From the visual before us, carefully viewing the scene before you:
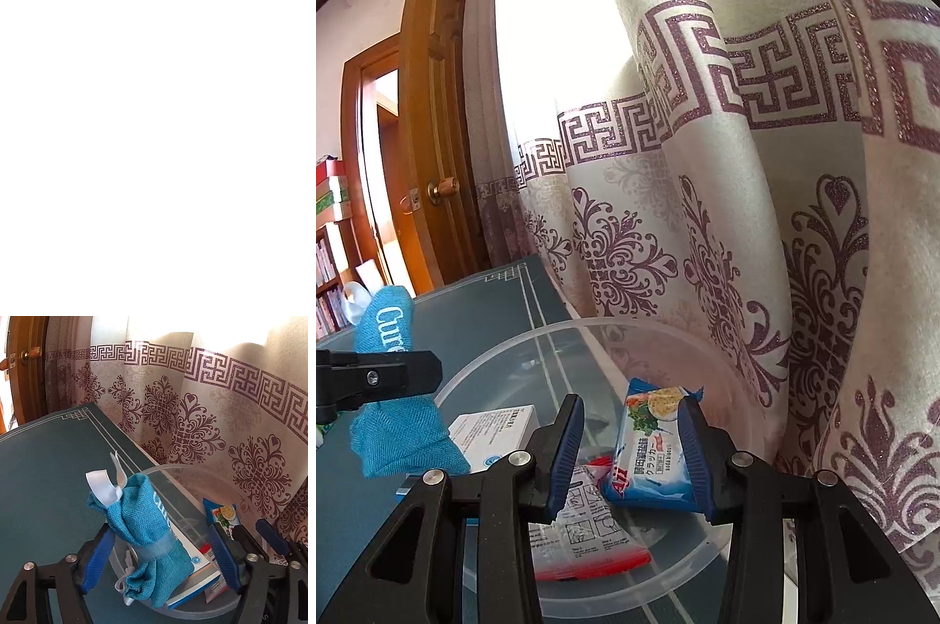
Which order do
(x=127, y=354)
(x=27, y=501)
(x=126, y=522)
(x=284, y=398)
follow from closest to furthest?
(x=126, y=522) < (x=284, y=398) < (x=27, y=501) < (x=127, y=354)

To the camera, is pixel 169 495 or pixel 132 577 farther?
pixel 169 495

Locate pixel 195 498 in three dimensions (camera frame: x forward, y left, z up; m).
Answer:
(0.261, -0.069, -0.046)

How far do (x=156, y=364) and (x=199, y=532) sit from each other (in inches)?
12.96

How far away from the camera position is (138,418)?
1.038 ft

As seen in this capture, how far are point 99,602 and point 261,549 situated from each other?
18.1 cm

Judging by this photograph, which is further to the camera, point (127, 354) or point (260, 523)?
point (127, 354)

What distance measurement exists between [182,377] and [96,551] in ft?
0.993

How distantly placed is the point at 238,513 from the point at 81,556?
0.803 feet

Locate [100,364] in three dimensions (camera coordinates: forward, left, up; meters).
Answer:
(0.372, 0.156, 0.302)

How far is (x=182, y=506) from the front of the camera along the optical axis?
246 millimetres

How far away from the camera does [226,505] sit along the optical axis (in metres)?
0.227

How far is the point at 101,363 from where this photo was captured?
0.371m

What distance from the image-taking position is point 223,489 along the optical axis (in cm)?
25.7

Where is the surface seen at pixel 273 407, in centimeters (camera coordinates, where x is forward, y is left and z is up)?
(14.0, -13.6, 7.6)

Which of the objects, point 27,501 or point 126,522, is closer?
point 126,522

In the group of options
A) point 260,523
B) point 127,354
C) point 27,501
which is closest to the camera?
point 260,523

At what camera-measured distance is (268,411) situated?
0.150 m

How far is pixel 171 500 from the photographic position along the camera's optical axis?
9.87 inches

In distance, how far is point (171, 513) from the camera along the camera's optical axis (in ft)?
0.766

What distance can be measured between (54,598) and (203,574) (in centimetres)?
17.6

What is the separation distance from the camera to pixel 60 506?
211 mm

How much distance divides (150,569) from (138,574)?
1.0cm
